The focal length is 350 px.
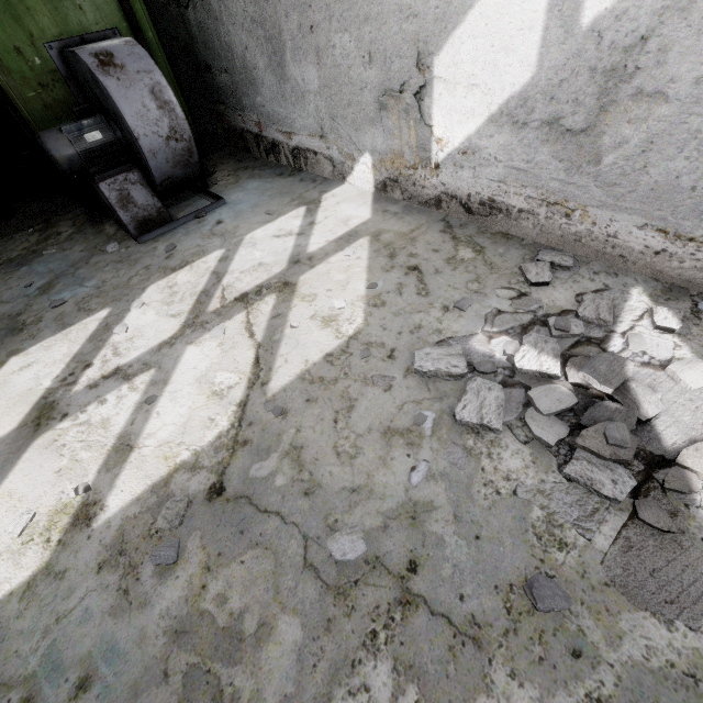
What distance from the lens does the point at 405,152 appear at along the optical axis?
4.05 metres

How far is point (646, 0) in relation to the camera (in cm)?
212

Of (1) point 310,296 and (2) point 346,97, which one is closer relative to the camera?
(1) point 310,296

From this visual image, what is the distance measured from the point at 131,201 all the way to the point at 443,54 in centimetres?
412

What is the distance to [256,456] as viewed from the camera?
234cm

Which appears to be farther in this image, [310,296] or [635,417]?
[310,296]

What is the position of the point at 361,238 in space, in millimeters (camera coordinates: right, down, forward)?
(120, -1290, 4027)

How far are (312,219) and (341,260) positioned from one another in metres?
1.12

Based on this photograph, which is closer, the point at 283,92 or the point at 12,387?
the point at 12,387

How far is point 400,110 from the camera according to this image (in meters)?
3.79

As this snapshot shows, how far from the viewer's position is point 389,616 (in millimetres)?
1660

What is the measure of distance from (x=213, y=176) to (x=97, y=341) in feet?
13.4

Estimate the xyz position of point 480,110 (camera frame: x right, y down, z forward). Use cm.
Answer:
(117, -218, 318)

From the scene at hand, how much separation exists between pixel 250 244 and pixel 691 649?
4606mm

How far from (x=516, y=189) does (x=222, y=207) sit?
402cm

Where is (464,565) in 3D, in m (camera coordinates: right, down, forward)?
(0.56, 1.07, 1.76)

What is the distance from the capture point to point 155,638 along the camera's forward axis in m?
1.74

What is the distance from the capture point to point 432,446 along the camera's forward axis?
2203 millimetres

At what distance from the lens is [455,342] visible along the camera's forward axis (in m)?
2.75

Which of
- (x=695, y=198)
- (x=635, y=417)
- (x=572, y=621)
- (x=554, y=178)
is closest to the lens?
(x=572, y=621)

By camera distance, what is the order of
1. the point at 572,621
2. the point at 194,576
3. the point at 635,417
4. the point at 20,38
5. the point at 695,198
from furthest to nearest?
the point at 20,38 > the point at 695,198 > the point at 635,417 > the point at 194,576 > the point at 572,621

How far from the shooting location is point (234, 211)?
199 inches

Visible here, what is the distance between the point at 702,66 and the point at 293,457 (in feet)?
11.3
